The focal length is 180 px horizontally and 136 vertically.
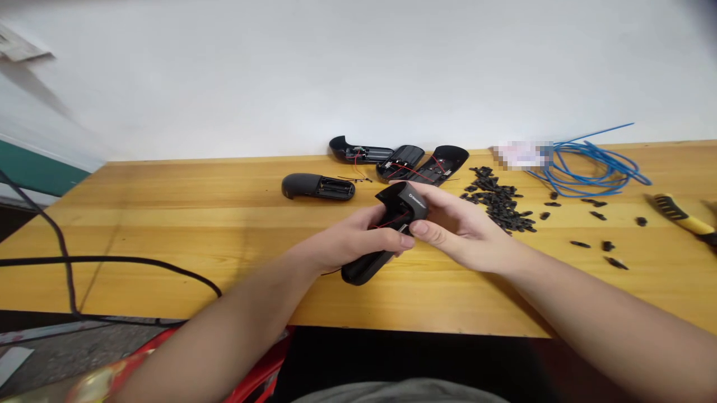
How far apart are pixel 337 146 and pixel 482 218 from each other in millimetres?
301

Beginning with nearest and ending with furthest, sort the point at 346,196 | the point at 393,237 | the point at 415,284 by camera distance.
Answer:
the point at 393,237 → the point at 415,284 → the point at 346,196

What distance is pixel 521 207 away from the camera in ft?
0.961

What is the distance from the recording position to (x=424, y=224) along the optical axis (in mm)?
150

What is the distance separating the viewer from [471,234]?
0.541ft

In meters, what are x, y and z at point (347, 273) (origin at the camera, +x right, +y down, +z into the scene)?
(-0.010, 0.087, 0.165)

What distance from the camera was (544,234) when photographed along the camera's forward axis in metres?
0.264

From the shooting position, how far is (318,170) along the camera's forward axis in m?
0.381

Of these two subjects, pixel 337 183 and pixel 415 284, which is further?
pixel 337 183

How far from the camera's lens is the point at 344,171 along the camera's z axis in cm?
37.6

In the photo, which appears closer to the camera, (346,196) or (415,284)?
(415,284)

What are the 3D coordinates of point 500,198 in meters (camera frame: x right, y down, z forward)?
(0.243, -0.010, 0.305)

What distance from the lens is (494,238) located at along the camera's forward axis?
0.159 metres

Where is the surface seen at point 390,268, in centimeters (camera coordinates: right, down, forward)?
(4.5, 12.1, 24.9)

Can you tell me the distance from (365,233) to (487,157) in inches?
15.01

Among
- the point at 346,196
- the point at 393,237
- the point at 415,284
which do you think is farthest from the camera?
the point at 346,196

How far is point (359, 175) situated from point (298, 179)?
0.121m

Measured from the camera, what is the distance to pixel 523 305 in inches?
8.30

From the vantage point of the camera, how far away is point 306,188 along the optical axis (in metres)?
0.312

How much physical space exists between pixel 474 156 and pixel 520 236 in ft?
0.745

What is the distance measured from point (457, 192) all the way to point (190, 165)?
22.82 inches

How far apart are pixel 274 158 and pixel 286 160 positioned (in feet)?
0.106

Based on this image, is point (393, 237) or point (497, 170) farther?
point (497, 170)
